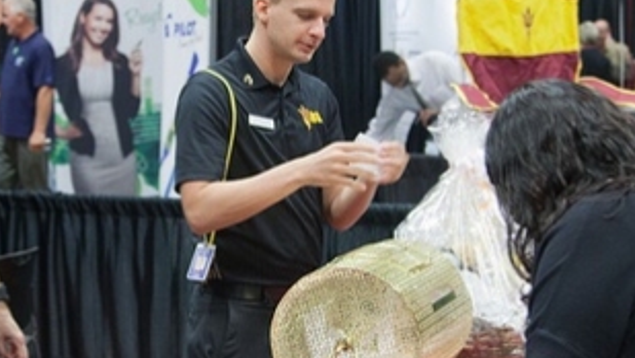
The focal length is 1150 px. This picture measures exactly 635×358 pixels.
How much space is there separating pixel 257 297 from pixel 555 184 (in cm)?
121

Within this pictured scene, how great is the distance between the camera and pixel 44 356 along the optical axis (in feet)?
16.0

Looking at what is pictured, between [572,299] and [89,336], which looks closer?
[572,299]

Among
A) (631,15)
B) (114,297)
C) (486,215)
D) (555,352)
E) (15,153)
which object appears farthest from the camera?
(631,15)

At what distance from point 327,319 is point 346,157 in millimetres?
315

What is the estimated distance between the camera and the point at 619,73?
8.36 metres

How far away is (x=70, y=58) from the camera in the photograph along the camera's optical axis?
760cm

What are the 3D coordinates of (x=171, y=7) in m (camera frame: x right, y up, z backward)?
(-0.82, 0.97, -6.47)

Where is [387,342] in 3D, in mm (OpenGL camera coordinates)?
(120, -282, -1979)

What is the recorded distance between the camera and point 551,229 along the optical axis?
1253 mm

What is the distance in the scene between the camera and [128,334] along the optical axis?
472 centimetres

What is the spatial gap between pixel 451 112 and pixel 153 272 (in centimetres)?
191

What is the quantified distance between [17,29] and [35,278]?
259cm

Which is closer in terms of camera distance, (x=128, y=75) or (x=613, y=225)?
(x=613, y=225)

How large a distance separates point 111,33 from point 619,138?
6.46 metres

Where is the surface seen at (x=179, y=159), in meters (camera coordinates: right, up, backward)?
(-0.28, 0.04, -2.36)

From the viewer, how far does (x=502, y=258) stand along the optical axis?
104 inches

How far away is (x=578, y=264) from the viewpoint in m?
1.20

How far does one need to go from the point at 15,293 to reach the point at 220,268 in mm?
1913

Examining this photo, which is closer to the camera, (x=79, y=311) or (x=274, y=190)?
(x=274, y=190)

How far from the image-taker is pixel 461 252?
8.79 feet

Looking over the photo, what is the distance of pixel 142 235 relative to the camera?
466 centimetres

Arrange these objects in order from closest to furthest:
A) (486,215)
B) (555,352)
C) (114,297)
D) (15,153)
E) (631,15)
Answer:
(555,352) < (486,215) < (114,297) < (15,153) < (631,15)
